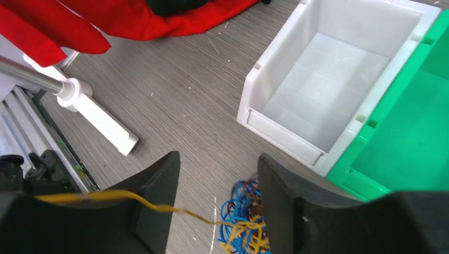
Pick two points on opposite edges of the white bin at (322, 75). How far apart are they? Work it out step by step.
Physical span ≈ 12.0 cm
Edge pixels: (282, 27), (382, 95)
Apparent span = √((382 − 282)² + (95 − 27)²) = 121 px
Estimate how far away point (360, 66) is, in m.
0.286
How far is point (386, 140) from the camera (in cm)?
25.6
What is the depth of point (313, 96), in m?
0.295
